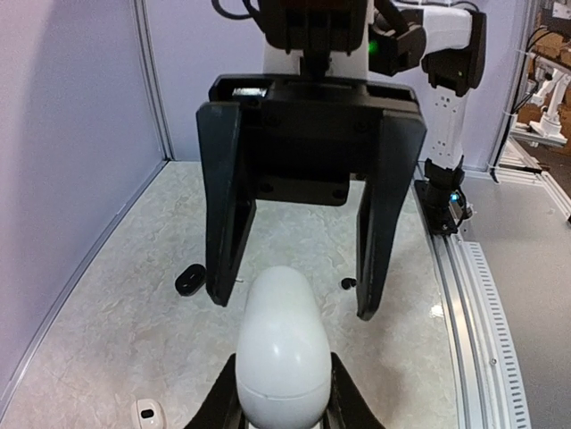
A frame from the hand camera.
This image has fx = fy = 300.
Point column 367, row 347 and point column 196, row 281 differ in depth, and the closer of them is point column 367, row 347.
The depth at point column 515, row 165 is 82.1 cm.
From the look of it, point column 415, row 130 is 11.2 cm from the camera.
Point column 260, row 214 and point column 164, row 239 sit about 21.9 cm from each other.
